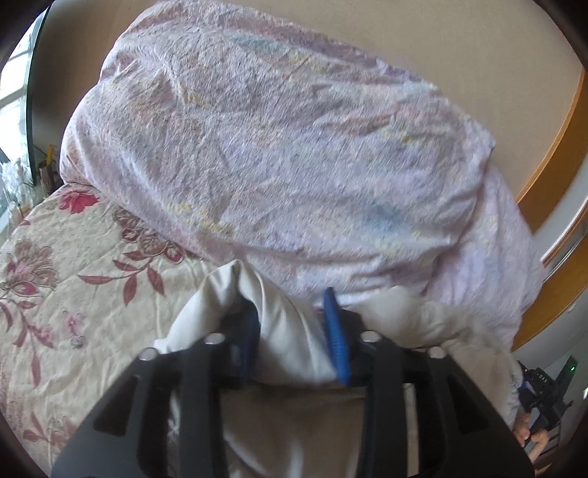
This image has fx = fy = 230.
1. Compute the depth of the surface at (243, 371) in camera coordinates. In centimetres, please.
~6.5 centimetres.
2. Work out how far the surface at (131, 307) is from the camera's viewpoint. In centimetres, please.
~17.7 centimetres.
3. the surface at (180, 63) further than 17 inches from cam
Nope.
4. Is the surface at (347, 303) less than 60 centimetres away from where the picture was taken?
Yep.
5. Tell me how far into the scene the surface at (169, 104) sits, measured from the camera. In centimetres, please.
~20.2 centimetres.
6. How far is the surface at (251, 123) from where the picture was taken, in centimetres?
~21.9 centimetres.
